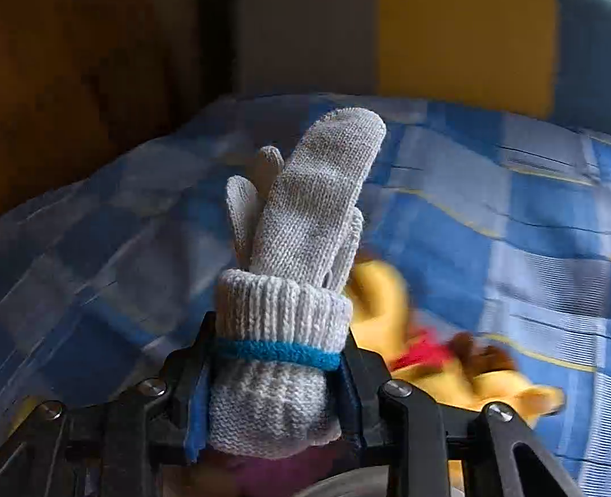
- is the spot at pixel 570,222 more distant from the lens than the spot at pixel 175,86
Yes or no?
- no
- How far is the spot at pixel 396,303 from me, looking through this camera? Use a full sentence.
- The spot at pixel 396,303 has a depth from the camera of 8 inches.
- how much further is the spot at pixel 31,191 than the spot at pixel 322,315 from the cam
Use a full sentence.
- In this image, the spot at pixel 31,191 is behind the spot at pixel 322,315 by roughly 27 inches.
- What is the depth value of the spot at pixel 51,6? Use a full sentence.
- The spot at pixel 51,6 is at a depth of 25 inches.
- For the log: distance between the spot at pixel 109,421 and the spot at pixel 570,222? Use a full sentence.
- The distance separating the spot at pixel 109,421 and the spot at pixel 570,222 is roughly 22 inches.
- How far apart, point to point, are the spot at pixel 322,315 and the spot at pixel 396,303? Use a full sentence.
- The 3D distance between the spot at pixel 322,315 and the spot at pixel 396,303 comes to 5 inches.
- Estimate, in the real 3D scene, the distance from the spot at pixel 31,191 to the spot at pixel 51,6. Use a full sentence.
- A string stretched from the spot at pixel 31,191 to the spot at pixel 51,6 would measure 23 inches.
